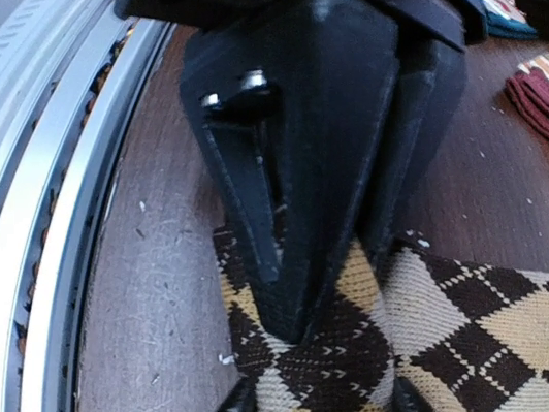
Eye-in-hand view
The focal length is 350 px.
Prompt: Which way, right or left, is the correct direction to pan the camera to centre the ribbed metal rail seen at column 44, row 220?
(A) right (B) left
Response: (B)

Prompt: If a grasp were aimed at the exact centre of this view, on which side of the ribbed metal rail seen at column 44, row 220 would the gripper close, left or right?
(A) right (B) left
Response: (A)

